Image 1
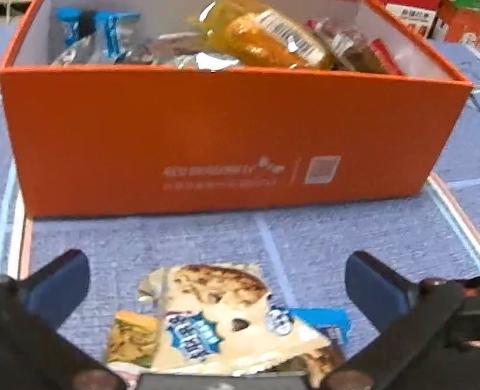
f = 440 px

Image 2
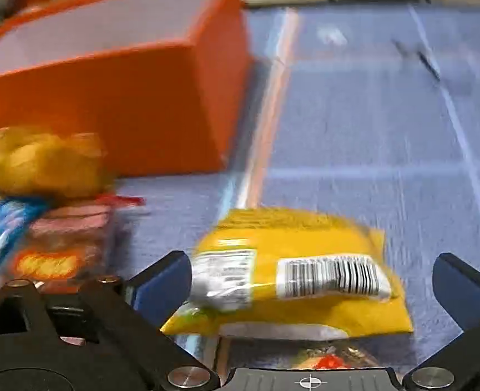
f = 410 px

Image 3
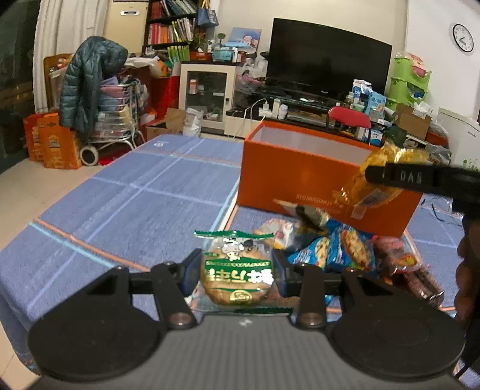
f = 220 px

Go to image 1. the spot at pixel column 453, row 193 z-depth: 326 mm.
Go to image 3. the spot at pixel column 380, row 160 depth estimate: 188 mm.
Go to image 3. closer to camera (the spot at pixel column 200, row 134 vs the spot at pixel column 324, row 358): The spot at pixel column 324, row 358.
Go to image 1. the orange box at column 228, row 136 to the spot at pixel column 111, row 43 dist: 133 mm.
